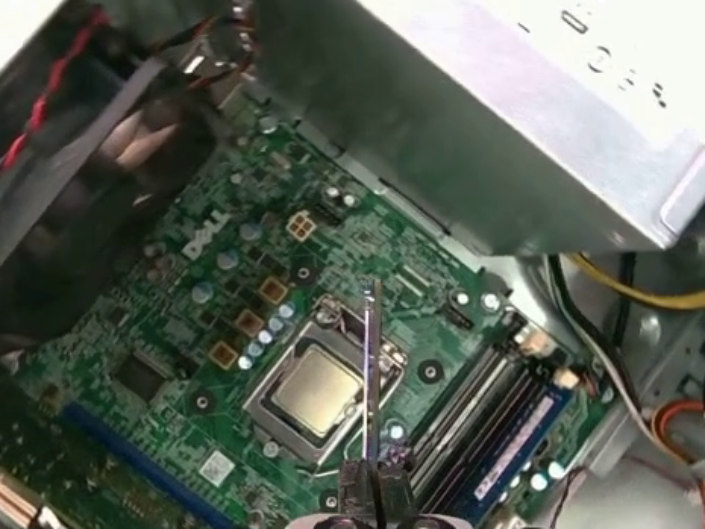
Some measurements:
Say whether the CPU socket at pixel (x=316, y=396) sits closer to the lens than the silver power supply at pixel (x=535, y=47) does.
No.
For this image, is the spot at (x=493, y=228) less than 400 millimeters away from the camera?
Yes.
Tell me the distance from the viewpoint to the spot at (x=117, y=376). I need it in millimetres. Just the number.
268
